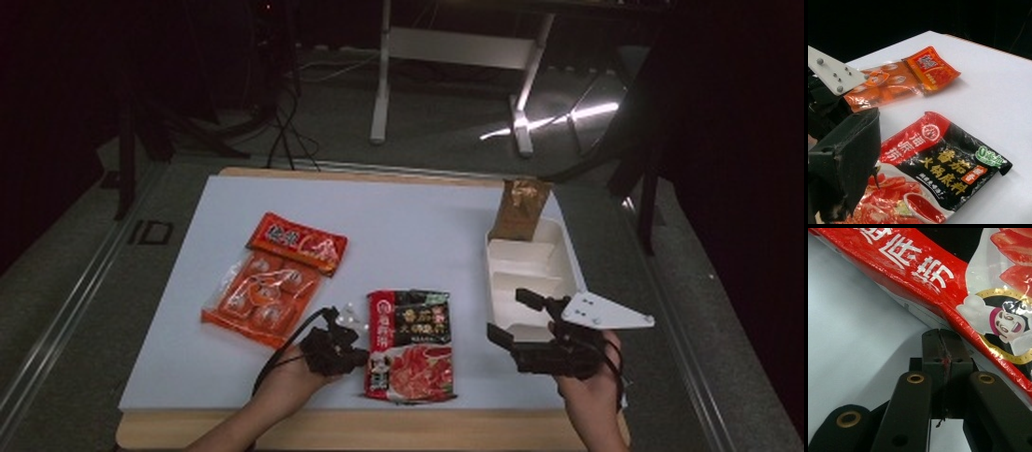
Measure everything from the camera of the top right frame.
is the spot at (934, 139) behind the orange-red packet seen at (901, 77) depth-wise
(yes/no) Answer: no
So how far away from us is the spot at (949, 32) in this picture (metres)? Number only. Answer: 1.695
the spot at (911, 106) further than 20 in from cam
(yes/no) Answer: no
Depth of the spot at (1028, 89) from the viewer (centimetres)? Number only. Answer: 42.1
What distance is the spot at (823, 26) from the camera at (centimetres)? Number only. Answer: 116.1
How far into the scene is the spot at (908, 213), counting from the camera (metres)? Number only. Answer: 0.238
